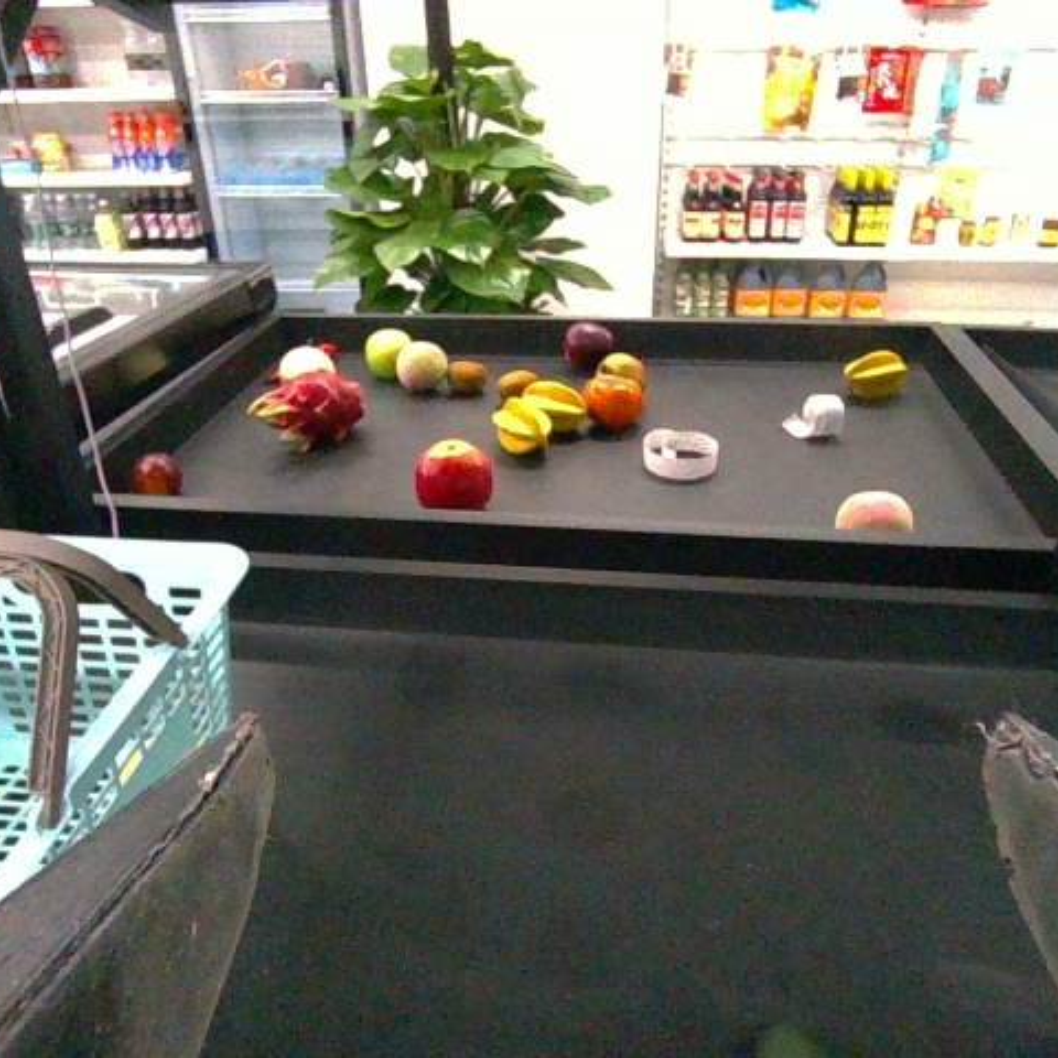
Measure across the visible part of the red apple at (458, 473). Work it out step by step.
Actual size ≈ 9.2 cm
Endpoints: (415, 473), (492, 473)
Size in pixels = 492 − 415 = 77 px
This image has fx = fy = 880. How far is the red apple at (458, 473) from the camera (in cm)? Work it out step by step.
Distance = focal length × actual size / size in pixels = 880 × 9.2 / 77 = 105.1 cm
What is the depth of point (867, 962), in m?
0.56
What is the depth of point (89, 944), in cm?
6.7
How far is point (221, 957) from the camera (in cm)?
9.1
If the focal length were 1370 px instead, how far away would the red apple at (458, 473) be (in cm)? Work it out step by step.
Distance = focal length × actual size / size in pixels = 1370 × 9.2 / 77 = 163.7 cm
